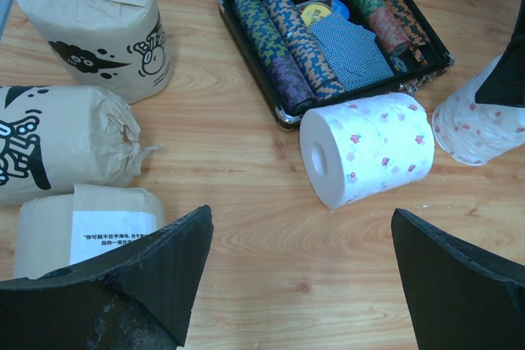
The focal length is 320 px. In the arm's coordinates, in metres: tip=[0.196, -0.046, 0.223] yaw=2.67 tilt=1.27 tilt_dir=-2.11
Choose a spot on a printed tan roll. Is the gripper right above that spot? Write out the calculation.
Printed tan roll: at (76, 225)
Where the gripper would land: (257, 263)
Offset right in the picture: about -0.139 m
Offset up in the picture: about 0.009 m
Picture right, in the arm's axes = (cos(yaw), sin(yaw)) = (cos(2.67), sin(2.67)) = (-0.891, 0.454)
Picture up, in the arm's axes = (-sin(yaw), cos(yaw)) = (-0.454, -0.891)
Move = offset right * picture right + offset up * picture up = -0.139 * (-0.891, 0.454) + 0.009 * (-0.454, -0.891) = (0.120, -0.071) m
New position = tip + move = (0.196, -0.046) + (0.120, -0.071) = (0.316, -0.117) m
Length of the move = sqrt(0.120^2 + (-0.071)^2) = 0.139 m
Lined up (within 0.02 m)? 0.139 >= 0.02, so no
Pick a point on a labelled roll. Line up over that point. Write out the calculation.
Labelled roll: at (65, 129)
Where the gripper would land: (257, 263)
Offset right in the picture: about -0.168 m
Offset up in the picture: about 0.086 m
Picture right, in the arm's axes = (cos(yaw), sin(yaw)) = (cos(2.67), sin(2.67)) = (-0.891, 0.454)
Picture up, in the arm's axes = (-sin(yaw), cos(yaw)) = (-0.454, -0.891)
Move = offset right * picture right + offset up * picture up = -0.168 * (-0.891, 0.454) + 0.086 * (-0.454, -0.891) = (0.111, -0.153) m
New position = tip + move = (0.196, -0.046) + (0.111, -0.153) = (0.307, -0.199) m
Length of the move = sqrt(0.111^2 + (-0.153)^2) = 0.189 m
Lined up to begin with (within 0.02 m)? 0.189 >= 0.02, so no
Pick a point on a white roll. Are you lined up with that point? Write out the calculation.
White roll: at (366, 138)
Where the gripper would land: (257, 263)
Offset right in the picture: about 0.089 m
Offset up in the picture: about 0.113 m
Picture right, in the arm's axes = (cos(yaw), sin(yaw)) = (cos(2.67), sin(2.67)) = (-0.891, 0.454)
Picture up, in the arm's axes = (-sin(yaw), cos(yaw)) = (-0.454, -0.891)
Move = offset right * picture right + offset up * picture up = 0.089 * (-0.891, 0.454) + 0.113 * (-0.454, -0.891) = (-0.131, -0.060) m
New position = tip + move = (0.196, -0.046) + (-0.131, -0.060) = (0.065, -0.106) m
Length of the move = sqrt((-0.131)^2 + (-0.060)^2) = 0.144 m
Lined up (within 0.02 m)? 0.144 >= 0.02, so no
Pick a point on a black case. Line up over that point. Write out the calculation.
Black case: at (405, 82)
Where the gripper would land: (257, 263)
Offset right in the picture: about 0.185 m
Offset up in the picture: about 0.250 m
Picture right, in the arm's axes = (cos(yaw), sin(yaw)) = (cos(2.67), sin(2.67)) = (-0.891, 0.454)
Picture up, in the arm's axes = (-sin(yaw), cos(yaw)) = (-0.454, -0.891)
Move = offset right * picture right + offset up * picture up = 0.185 * (-0.891, 0.454) + 0.250 * (-0.454, -0.891) = (-0.278, -0.139) m
New position = tip + move = (0.196, -0.046) + (-0.278, -0.139) = (-0.082, -0.185) m
Length of the move = sqrt((-0.278)^2 + (-0.139)^2) = 0.311 m
Lined up to begin with (within 0.02 m)? 0.311 >= 0.02, so no
